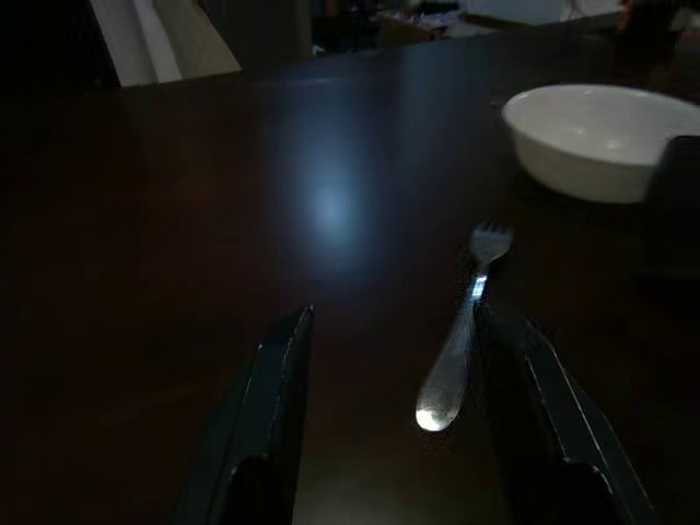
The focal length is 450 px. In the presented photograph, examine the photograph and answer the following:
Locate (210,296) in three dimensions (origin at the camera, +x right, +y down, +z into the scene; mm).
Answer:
(-84, 20, 259)

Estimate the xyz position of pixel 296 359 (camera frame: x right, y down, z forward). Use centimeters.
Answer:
(-1.1, 1.8, 8.6)

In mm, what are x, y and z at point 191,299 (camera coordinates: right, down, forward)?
(-94, 21, 259)

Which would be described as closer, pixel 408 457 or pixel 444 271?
pixel 408 457

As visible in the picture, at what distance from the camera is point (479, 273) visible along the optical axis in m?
0.264

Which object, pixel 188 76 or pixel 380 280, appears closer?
pixel 380 280

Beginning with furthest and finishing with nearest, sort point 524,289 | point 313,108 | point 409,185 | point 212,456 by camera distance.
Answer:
point 313,108
point 409,185
point 524,289
point 212,456

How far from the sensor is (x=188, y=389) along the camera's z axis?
0.211 m

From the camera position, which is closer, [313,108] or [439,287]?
[439,287]

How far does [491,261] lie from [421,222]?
0.060 metres

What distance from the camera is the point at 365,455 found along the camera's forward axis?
18.6 cm

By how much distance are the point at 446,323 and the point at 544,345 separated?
0.511 ft

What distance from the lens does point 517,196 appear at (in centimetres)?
32.7

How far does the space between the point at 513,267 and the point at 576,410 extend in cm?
21.0

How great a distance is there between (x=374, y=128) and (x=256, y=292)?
0.780ft

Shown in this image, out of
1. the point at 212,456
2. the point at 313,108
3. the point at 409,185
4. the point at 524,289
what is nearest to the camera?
the point at 212,456

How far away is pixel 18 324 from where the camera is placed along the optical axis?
0.246 m

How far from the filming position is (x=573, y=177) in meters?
0.296

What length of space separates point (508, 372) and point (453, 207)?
24.8 cm

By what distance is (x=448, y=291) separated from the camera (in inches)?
10.12

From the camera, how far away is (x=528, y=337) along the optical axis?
0.086 m

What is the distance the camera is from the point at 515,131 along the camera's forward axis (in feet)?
1.033
